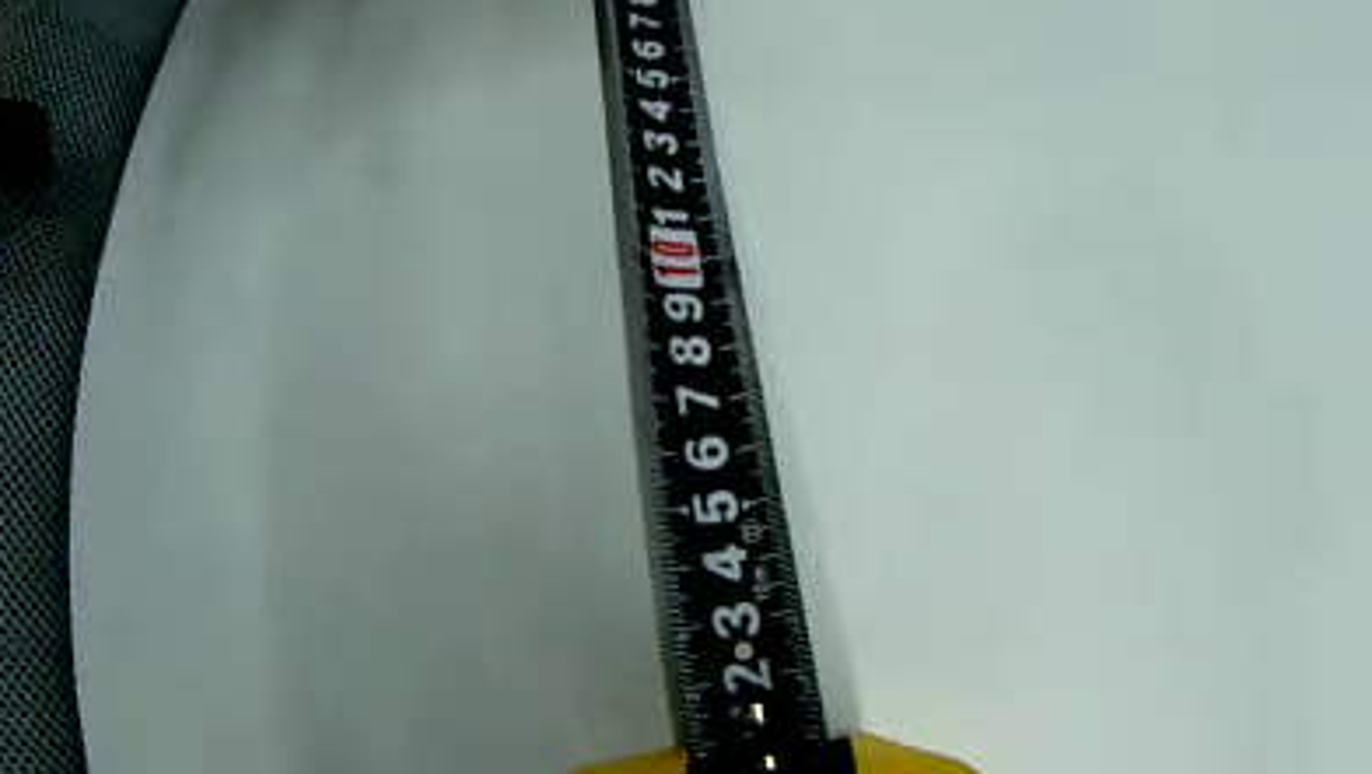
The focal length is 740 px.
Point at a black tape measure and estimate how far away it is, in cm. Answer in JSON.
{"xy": [729, 590], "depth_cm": 11.6}
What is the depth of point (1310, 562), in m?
0.131
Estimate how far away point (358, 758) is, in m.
0.127
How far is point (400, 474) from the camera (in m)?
0.146
